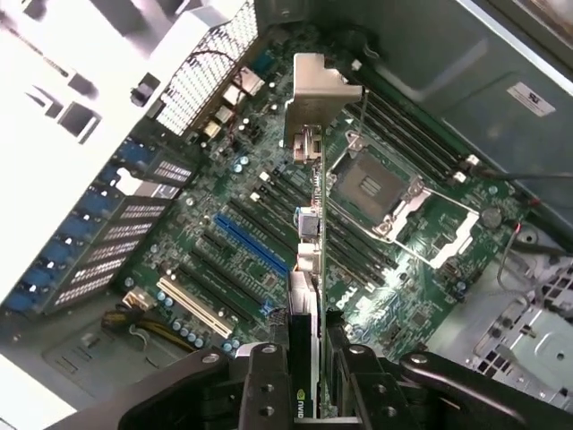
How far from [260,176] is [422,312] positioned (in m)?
0.209

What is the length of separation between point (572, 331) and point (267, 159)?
0.956 ft

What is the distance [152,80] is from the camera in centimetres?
19.7

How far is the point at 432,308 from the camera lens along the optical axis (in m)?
0.350

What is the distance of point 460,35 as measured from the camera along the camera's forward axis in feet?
0.755

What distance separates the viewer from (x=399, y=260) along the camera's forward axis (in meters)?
0.347

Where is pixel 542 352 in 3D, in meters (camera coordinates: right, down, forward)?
(0.200, 0.104, 0.272)

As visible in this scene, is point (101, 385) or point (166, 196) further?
point (166, 196)

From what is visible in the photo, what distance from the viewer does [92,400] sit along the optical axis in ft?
0.721

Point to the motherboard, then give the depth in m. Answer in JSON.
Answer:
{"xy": [394, 296], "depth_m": 0.348}

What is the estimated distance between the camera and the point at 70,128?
12.78 inches

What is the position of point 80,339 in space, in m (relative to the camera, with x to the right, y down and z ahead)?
(-0.153, 0.089, 0.260)

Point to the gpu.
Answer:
[313,107]

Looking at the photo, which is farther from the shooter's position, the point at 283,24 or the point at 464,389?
the point at 283,24

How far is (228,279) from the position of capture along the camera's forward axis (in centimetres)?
34.3

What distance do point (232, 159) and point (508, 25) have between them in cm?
23.7

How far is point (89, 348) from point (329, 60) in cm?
32.5

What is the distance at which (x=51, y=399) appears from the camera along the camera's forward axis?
20.6cm
